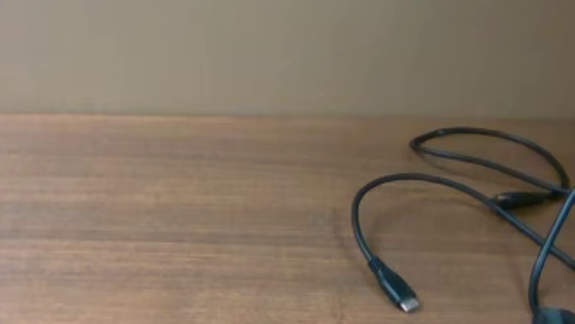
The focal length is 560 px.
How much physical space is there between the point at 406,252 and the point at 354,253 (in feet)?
0.13

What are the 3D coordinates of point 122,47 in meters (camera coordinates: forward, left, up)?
(0.588, 0.177, 0.122)

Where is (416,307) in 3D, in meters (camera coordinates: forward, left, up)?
(0.376, -0.084, -0.095)

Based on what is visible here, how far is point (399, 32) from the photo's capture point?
0.60 m

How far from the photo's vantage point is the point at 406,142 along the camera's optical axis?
588 mm

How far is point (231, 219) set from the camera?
1.487 ft

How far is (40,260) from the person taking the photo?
0.40 meters

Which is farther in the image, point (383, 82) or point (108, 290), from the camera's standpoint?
point (383, 82)

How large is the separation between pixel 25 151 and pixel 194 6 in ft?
0.73

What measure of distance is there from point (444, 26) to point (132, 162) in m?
0.35

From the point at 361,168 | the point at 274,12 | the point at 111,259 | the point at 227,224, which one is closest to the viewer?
the point at 111,259

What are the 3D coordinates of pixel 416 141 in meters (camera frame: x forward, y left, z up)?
(0.590, -0.134, 0.022)

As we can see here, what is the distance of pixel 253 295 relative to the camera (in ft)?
1.24

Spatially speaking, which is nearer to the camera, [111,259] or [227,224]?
[111,259]

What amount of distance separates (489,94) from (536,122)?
6.4cm

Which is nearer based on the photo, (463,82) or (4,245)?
(4,245)

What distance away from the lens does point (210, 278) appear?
15.40 inches

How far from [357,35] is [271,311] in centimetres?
33.7

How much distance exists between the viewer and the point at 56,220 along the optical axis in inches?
17.28

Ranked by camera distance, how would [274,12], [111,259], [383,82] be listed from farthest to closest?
1. [383,82]
2. [274,12]
3. [111,259]

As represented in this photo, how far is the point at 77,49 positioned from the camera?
58.6 centimetres

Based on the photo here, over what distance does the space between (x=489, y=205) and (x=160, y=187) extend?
28.3 centimetres

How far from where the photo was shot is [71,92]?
610mm
